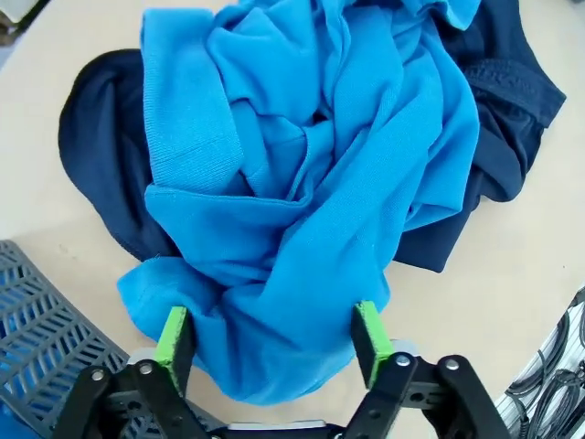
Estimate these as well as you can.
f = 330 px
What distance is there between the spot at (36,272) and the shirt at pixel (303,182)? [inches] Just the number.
9.3

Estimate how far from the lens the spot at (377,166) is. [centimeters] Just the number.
13.7

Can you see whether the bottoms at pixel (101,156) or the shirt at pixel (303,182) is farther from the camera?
bottoms

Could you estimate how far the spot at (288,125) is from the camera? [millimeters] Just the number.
143

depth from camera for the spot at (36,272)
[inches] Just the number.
8.4

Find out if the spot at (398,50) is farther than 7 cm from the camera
yep

